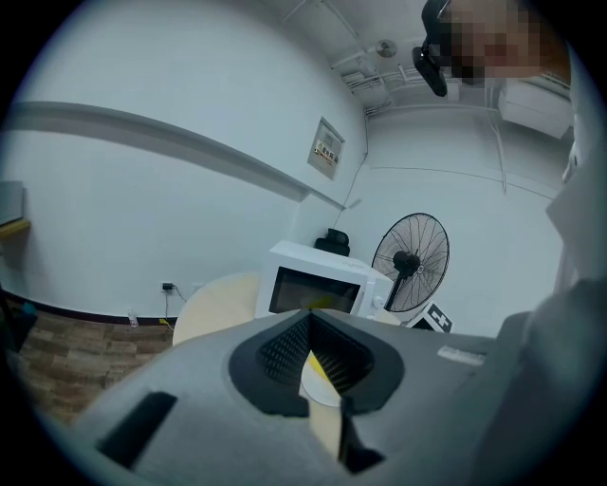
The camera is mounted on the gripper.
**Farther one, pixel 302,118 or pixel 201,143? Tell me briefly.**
Pixel 302,118 lies farther out.

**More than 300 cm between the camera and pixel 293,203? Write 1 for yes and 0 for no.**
0

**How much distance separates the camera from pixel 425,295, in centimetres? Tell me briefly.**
Somewhere near 86.8 cm.

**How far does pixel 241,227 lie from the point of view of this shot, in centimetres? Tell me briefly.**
Maybe 114.3 cm.

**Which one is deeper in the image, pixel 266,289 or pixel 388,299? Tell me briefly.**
Pixel 388,299 is further away.

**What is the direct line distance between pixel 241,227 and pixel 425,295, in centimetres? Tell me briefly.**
~157.0 cm

